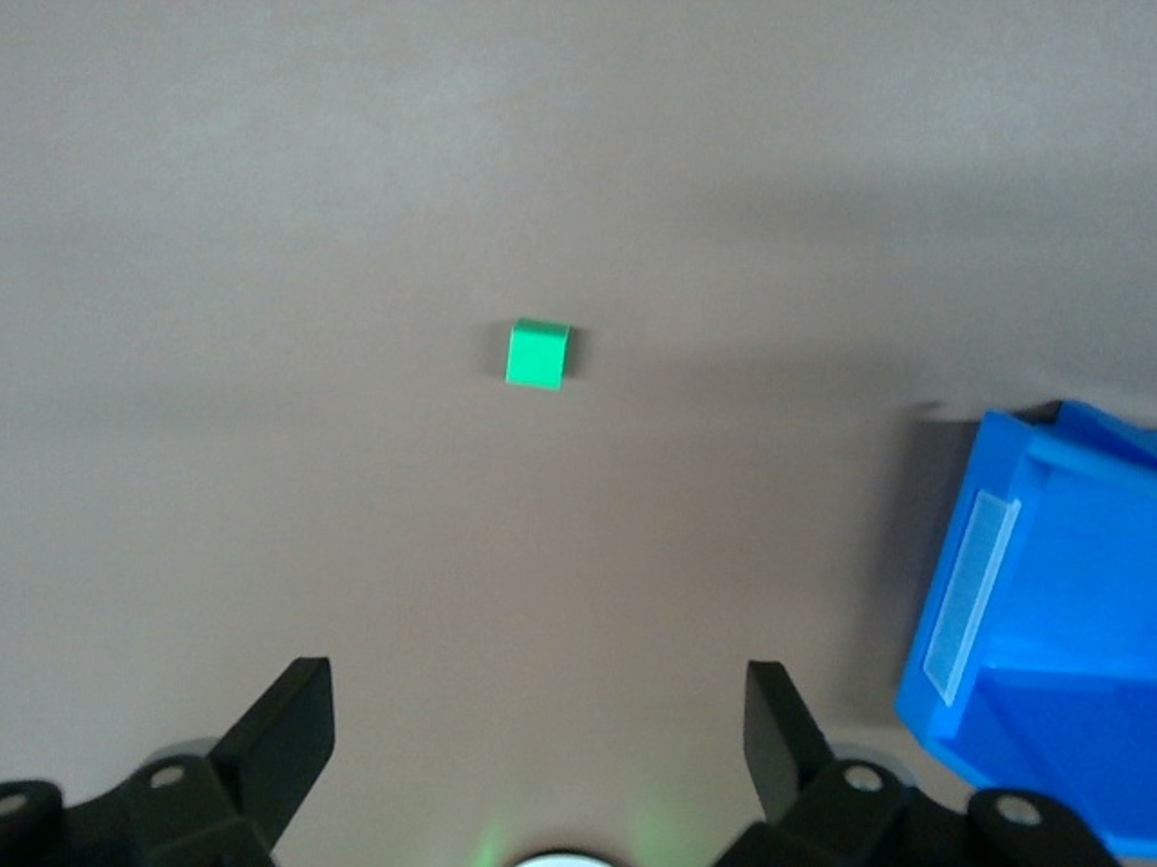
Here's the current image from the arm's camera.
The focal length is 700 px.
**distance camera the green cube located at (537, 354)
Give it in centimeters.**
43.8

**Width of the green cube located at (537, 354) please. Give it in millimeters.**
37

